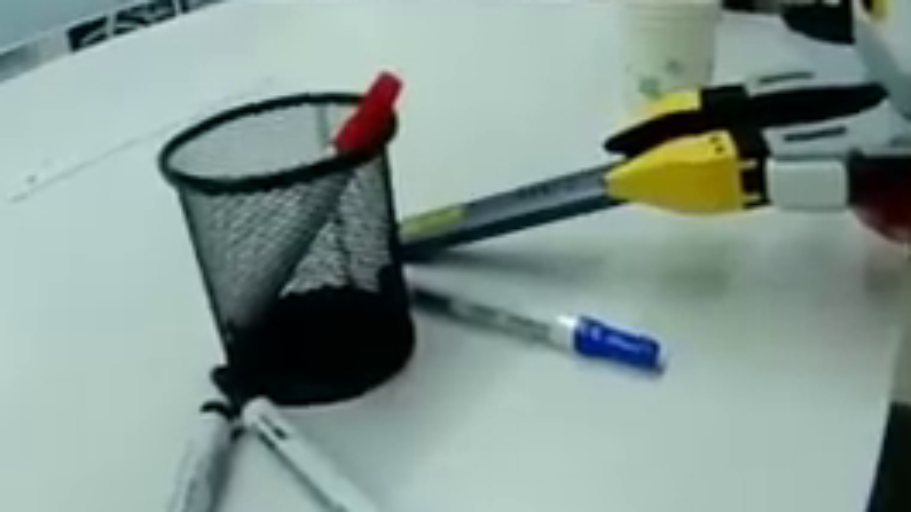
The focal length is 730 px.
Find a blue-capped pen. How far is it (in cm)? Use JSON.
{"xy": [575, 335], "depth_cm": 27.6}
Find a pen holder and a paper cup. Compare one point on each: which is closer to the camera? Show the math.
Pen holder: pixel (290, 218), depth ~ 23.5 cm
Paper cup: pixel (665, 12), depth ~ 40.7 cm
Compare the depths: 23.5 < 40.7
Answer: pen holder
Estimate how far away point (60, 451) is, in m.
0.266
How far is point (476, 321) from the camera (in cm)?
31.0
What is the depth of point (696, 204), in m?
0.263
